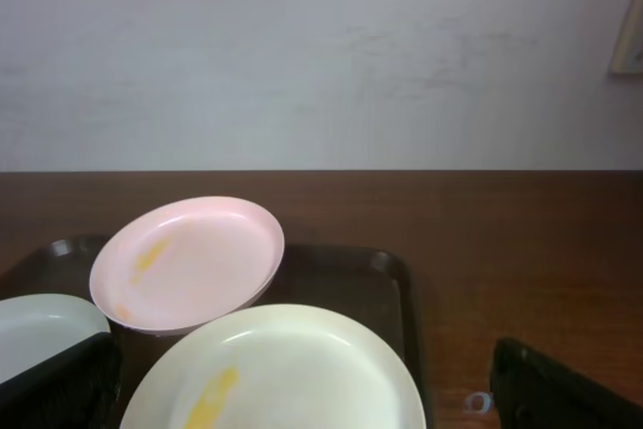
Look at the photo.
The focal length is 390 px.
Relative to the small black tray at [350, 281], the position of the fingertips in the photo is lower.
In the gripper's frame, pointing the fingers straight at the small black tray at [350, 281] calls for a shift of 45 millimetres to the right and 150 millimetres down.
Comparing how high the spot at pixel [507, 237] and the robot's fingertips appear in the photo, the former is higher.
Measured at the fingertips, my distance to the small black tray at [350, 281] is 295 millimetres.
